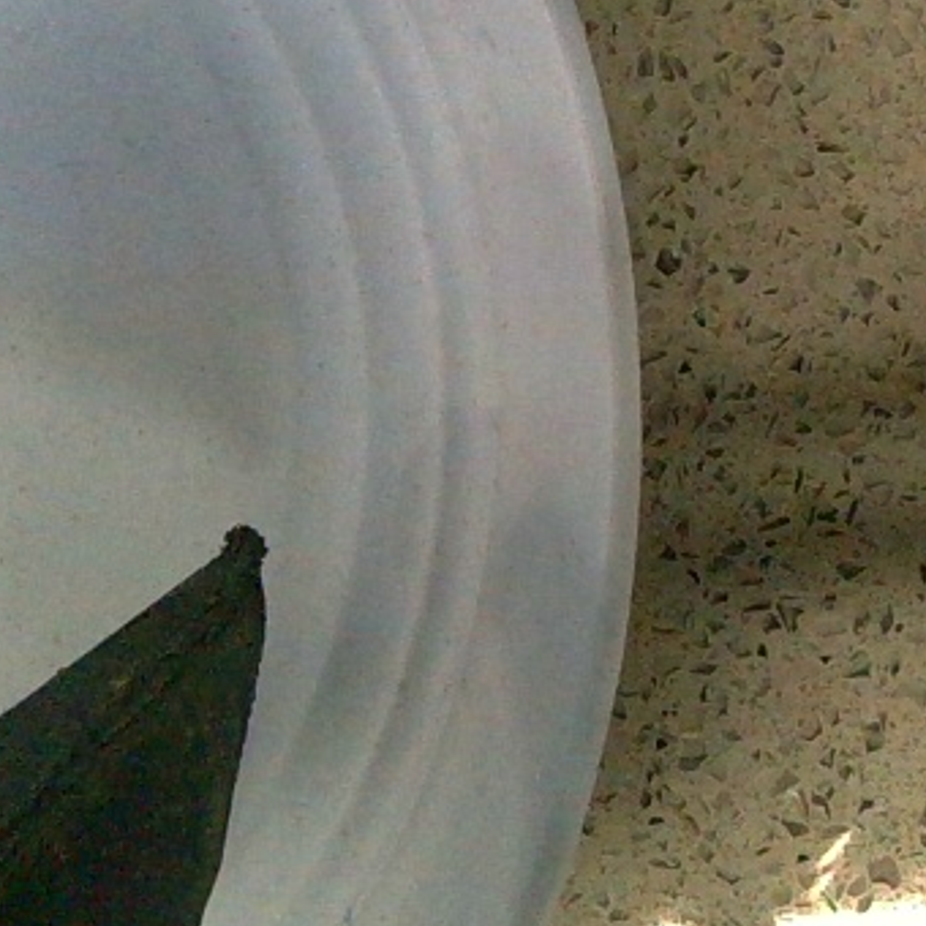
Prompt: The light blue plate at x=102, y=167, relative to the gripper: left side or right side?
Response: Left

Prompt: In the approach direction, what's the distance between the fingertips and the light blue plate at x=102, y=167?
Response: 1.2in

